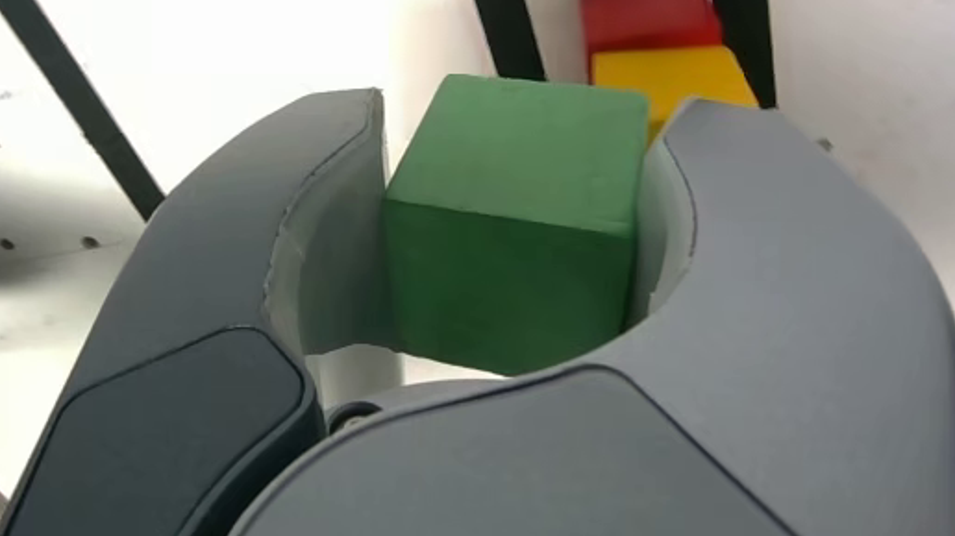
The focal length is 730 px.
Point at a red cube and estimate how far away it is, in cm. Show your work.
Position in the image: (667, 13)
Endpoints: (585, 36), (710, 2)
Size in pixels = sqrt((710 - 585)^2 + (36 - 2)^2) = 130 px
Real size ≈ 4.2 cm
Distance = focal length * real size / size in pixels = 730 * 4.2 / 130 = 23.6 cm
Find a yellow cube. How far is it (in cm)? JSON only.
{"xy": [704, 71], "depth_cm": 20.6}
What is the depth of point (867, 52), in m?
0.253
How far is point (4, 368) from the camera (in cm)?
46.2
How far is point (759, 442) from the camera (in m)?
0.055
